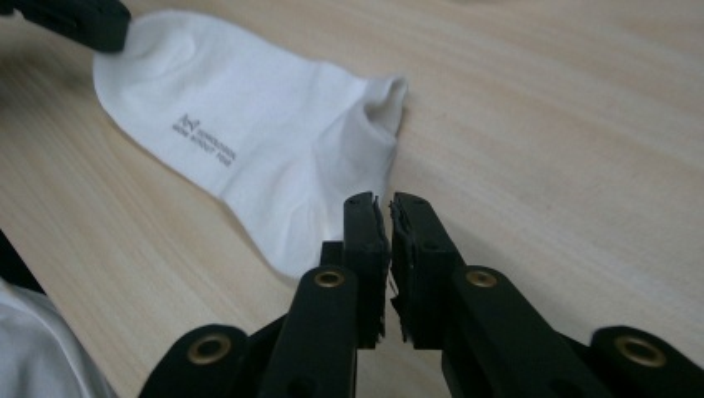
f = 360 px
Say the depth of the spot at pixel column 211, row 209. [m] -> 0.154 m
So is the spot at pixel column 698, row 266 further from the camera than 0.08 m, would you say? Answer yes or no. -> yes
Estimate depth: the spot at pixel column 397, row 347. [m] -> 0.119 m
